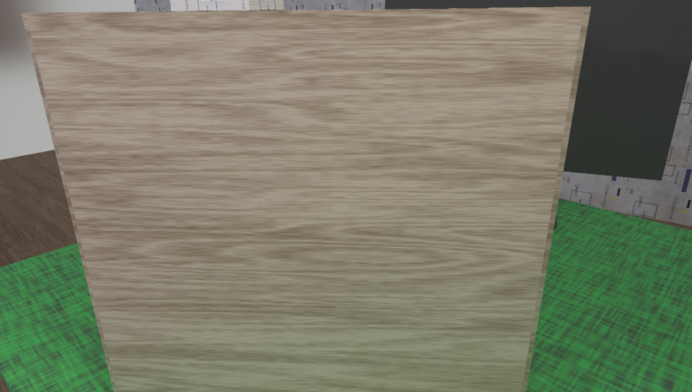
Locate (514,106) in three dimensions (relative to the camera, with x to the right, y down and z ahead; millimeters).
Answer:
(145, -77, 407)

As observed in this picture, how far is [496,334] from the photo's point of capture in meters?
0.494

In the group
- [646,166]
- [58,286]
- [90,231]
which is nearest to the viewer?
[90,231]

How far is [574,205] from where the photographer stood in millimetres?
1105

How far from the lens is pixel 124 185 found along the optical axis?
1.500 feet

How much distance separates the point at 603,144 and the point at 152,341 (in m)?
0.896

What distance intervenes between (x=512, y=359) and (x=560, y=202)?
722 millimetres

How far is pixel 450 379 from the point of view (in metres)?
0.519

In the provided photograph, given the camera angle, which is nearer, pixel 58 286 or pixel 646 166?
pixel 58 286

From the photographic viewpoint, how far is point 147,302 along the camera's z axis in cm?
50.6

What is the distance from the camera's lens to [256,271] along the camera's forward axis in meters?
0.484

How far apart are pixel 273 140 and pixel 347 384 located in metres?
0.288

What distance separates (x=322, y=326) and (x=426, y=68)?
28.4cm

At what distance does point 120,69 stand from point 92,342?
1.416 ft

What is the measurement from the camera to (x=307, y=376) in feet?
1.739

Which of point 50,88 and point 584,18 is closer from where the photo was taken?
point 584,18

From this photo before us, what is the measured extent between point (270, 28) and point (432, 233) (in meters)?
0.238

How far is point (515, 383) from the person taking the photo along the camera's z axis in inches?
20.30

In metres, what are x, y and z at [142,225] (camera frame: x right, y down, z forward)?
(-0.204, 0.030, 0.472)

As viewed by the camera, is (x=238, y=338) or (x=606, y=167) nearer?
(x=238, y=338)

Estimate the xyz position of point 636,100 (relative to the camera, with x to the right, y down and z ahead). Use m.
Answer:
(0.560, -0.185, 0.909)

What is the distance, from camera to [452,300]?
18.98 inches

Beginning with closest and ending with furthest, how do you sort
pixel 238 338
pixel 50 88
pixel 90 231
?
pixel 50 88
pixel 90 231
pixel 238 338
